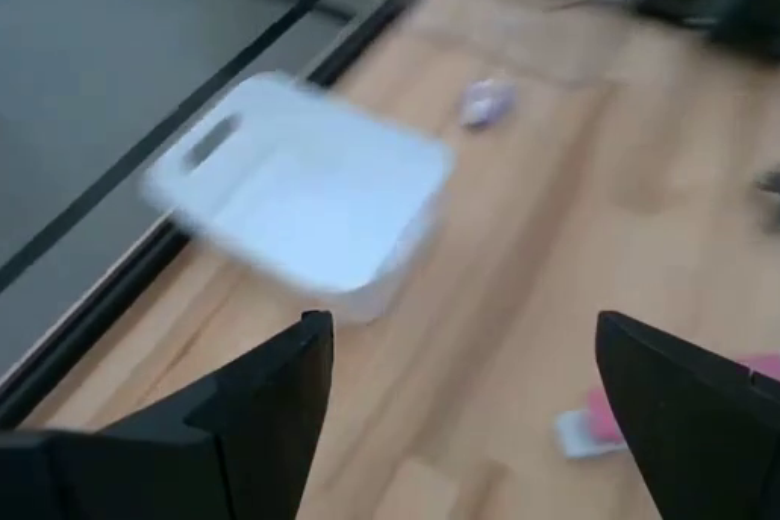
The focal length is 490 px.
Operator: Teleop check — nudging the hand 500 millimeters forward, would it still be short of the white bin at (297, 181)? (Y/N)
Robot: N.
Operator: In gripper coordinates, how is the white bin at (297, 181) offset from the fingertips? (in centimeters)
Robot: left by 12.8, down by 3.7 and forward by 34.7
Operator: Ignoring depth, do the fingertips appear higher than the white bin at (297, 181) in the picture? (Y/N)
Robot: N.
